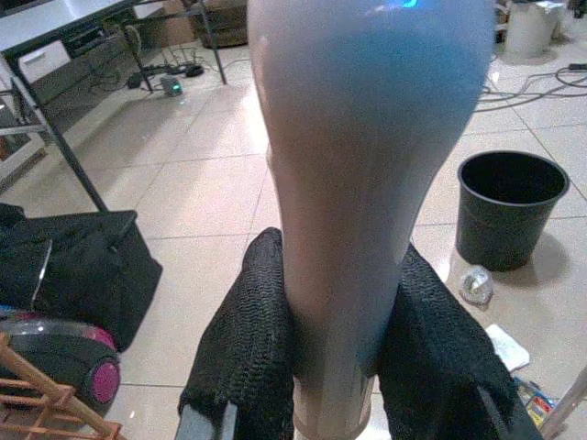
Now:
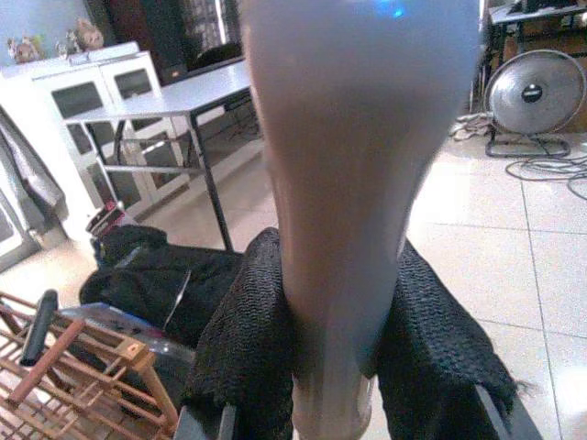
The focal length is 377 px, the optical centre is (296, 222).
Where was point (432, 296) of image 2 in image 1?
on the gripper
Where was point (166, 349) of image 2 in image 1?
[41, 329]
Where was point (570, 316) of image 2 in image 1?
[432, 211]
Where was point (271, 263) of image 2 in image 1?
on the gripper
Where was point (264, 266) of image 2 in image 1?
on the gripper
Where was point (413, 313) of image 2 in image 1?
on the gripper
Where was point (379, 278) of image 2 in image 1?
on the gripper
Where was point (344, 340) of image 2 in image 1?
on the gripper
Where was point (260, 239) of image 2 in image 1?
on the gripper
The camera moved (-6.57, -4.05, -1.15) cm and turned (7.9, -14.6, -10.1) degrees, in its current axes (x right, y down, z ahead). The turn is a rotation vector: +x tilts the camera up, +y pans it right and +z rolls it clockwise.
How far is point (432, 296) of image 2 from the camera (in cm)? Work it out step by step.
In image 1: it moves with the camera, so can't triangulate
Depth ~ 6.7 cm
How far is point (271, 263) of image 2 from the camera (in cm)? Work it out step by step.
In image 1: it moves with the camera, so can't triangulate
Depth ~ 7.2 cm
